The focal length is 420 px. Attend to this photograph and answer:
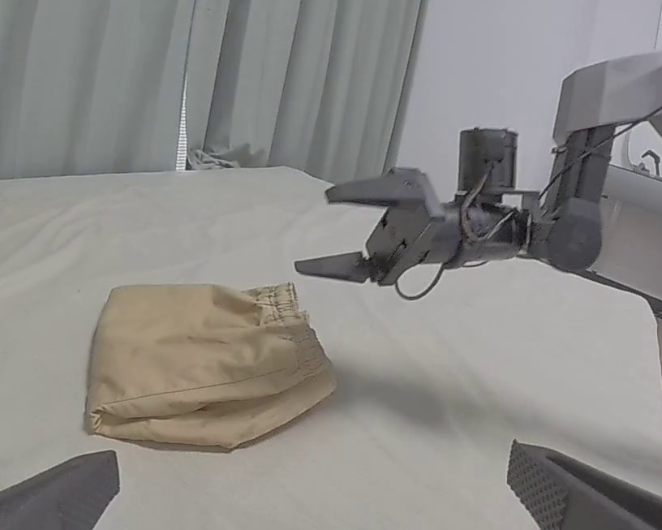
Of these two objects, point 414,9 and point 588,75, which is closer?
point 588,75

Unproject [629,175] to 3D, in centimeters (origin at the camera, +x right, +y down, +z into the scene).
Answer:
(159.3, -45.4, 194.2)

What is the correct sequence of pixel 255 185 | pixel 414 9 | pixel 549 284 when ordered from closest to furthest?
pixel 549 284 → pixel 255 185 → pixel 414 9

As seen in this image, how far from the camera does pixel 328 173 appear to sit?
6.561 feet

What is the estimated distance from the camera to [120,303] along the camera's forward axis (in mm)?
486

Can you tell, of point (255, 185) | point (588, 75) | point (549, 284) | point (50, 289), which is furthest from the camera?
point (255, 185)

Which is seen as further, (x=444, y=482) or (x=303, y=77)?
(x=303, y=77)

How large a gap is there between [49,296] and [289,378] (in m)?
0.360

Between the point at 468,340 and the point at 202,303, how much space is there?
1.330 ft

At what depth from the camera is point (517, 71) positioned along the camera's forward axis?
194.6 cm

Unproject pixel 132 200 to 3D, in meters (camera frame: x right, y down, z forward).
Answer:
(-0.494, -0.158, 0.976)

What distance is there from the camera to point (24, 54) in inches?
34.22

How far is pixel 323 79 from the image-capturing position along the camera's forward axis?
1783 mm

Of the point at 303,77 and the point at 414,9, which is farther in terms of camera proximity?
the point at 414,9

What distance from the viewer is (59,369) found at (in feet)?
1.280

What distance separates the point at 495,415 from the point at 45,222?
852 mm

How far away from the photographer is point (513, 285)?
922mm

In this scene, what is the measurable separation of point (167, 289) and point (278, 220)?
553 mm

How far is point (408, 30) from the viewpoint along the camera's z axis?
2.014 metres

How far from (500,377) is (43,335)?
1.952 feet

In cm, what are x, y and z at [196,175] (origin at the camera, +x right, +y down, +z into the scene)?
(-45.9, -30.5, 137.6)

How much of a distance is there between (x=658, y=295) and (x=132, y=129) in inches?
113.51

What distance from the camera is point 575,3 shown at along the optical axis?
66.98 inches
